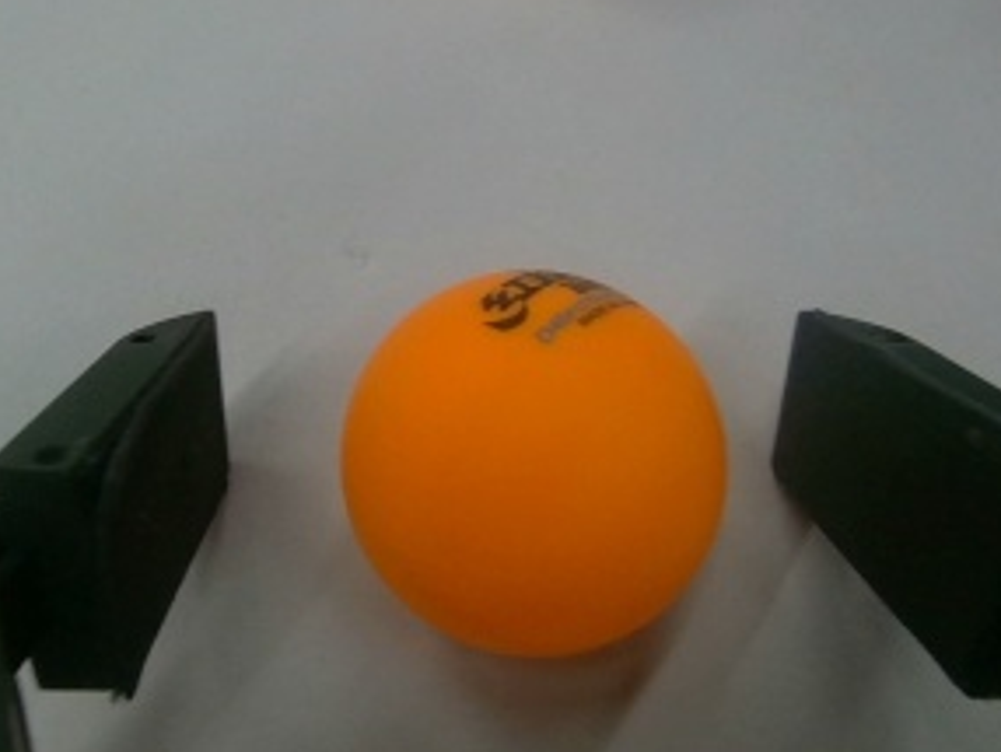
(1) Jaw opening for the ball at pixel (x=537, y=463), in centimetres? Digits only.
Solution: 3.8
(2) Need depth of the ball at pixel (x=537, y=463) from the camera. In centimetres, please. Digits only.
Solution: 6.6
